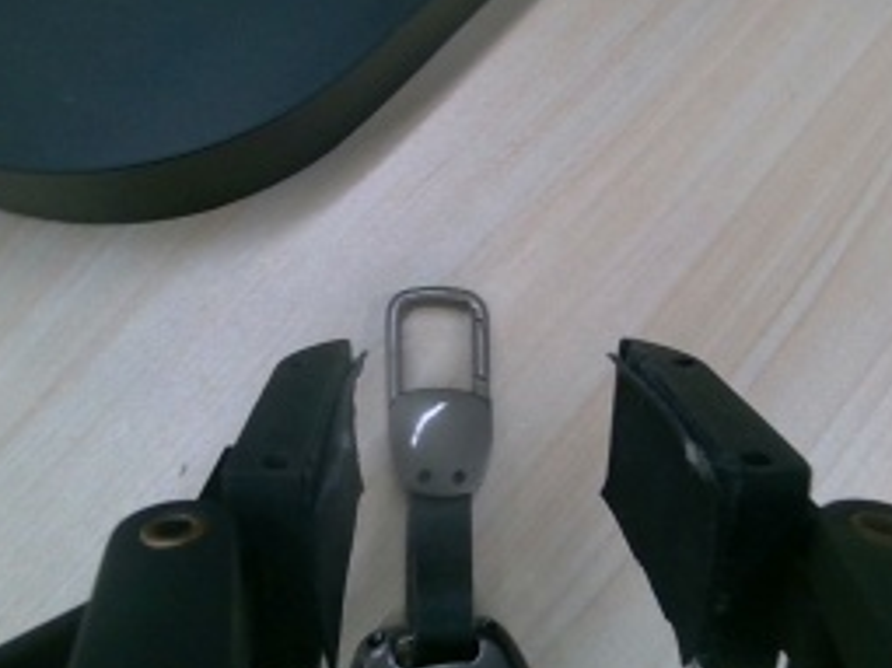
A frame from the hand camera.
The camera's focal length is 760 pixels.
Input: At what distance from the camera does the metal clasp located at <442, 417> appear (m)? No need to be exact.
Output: 0.15 m.
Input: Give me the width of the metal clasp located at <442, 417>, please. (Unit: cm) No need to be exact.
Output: Somewhere near 2 cm.
